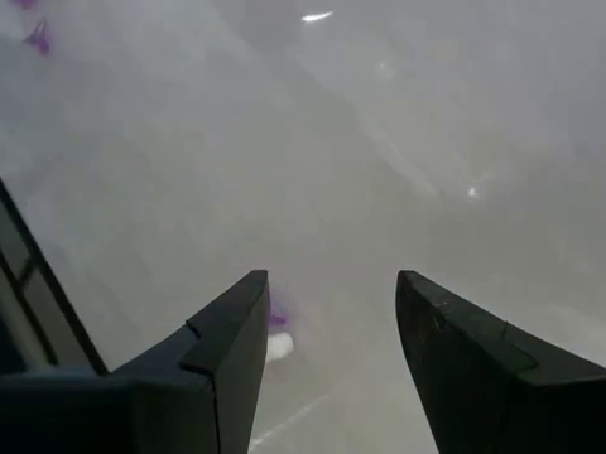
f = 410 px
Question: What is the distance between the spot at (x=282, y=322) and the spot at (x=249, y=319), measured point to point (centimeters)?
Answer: 13.6 centimeters.

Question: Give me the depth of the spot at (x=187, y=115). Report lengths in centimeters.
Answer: 23.1 centimeters.

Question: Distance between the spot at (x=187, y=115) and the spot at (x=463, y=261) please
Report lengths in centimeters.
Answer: 16.3 centimeters.

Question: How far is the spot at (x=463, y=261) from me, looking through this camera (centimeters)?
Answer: 16.4 centimeters.

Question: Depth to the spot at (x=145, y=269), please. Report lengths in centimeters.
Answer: 26.1 centimeters.

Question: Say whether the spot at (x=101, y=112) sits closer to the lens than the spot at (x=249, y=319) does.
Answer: Nope.

